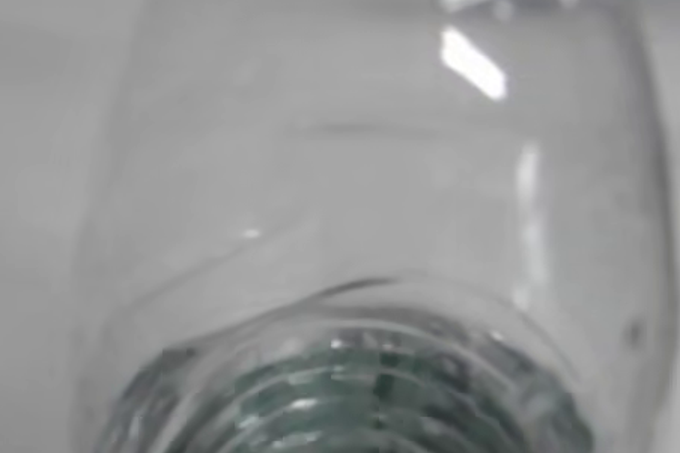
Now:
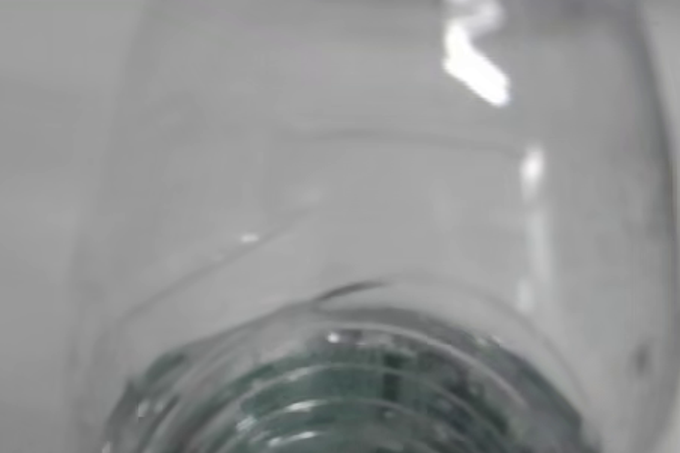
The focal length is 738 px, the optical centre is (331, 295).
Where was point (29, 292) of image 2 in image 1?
[30, 297]
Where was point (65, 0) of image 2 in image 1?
[69, 10]
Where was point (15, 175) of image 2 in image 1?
[17, 181]
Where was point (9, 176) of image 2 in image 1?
[11, 183]
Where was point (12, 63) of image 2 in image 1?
[16, 71]
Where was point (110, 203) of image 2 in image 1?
[111, 211]
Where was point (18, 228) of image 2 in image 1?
[20, 233]
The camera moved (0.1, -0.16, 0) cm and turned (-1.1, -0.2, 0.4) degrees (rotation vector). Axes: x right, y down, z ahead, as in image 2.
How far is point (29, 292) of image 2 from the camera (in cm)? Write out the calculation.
Same point in image 1: (30, 297)
Lens distortion: small
Without the rotation = (30, 297) rotated by (1.1, 0.2, -0.4) degrees = (33, 285)
Shift in y = 285 − 292 = -7 px, too small to triangulate
Depth ≈ 19.9 cm
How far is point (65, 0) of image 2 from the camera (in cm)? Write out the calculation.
Same point in image 1: (69, 10)
Lens distortion: small
Without the rotation = (69, 10) rotated by (1.1, 0.2, -0.4) degrees = (68, -4)
Shift in y = -4 − 0 = -4 px, too small to triangulate
Depth ≈ 32.5 cm
